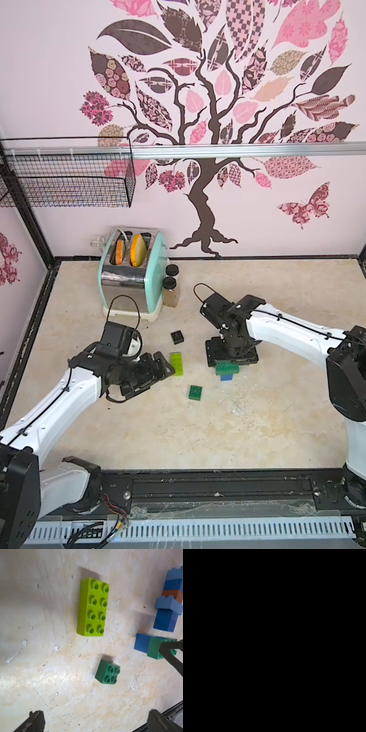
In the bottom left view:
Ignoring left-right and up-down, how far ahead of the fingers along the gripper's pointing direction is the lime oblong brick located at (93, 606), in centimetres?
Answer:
Approximately 9.2 centimetres.
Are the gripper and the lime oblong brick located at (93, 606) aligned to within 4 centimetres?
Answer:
no
